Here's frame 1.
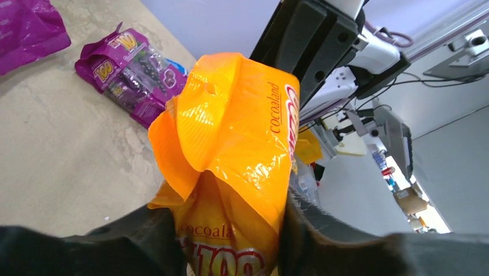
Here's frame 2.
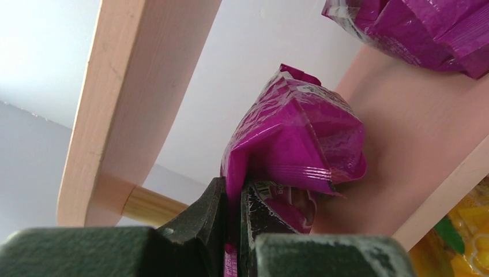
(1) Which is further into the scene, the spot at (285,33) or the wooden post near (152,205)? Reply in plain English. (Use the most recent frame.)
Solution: When the spot at (285,33) and the wooden post near (152,205) are compared by camera distance, the farther is the spot at (285,33).
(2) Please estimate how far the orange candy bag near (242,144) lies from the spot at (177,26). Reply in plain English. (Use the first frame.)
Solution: The distance from the orange candy bag near (242,144) to the spot at (177,26) is 0.678 meters.
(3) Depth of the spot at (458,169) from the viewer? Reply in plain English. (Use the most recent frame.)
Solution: The distance from the camera to the spot at (458,169) comes out to 0.115 meters.
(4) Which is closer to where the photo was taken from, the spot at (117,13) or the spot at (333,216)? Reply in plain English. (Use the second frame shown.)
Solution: In the comparison between the spot at (117,13) and the spot at (333,216), the closer to the camera is the spot at (117,13).
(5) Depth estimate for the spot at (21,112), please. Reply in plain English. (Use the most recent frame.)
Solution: The distance from the camera to the spot at (21,112) comes out to 0.637 meters.
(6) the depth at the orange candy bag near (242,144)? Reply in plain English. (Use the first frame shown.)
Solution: The estimated depth of the orange candy bag near (242,144) from the camera is 0.102 meters.
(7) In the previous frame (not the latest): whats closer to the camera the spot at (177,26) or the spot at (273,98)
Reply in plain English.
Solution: Between the spot at (177,26) and the spot at (273,98), the lens is nearest to the spot at (273,98).
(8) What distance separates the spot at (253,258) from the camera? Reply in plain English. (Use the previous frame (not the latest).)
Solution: The distance between the lens and the spot at (253,258) is 0.096 meters.
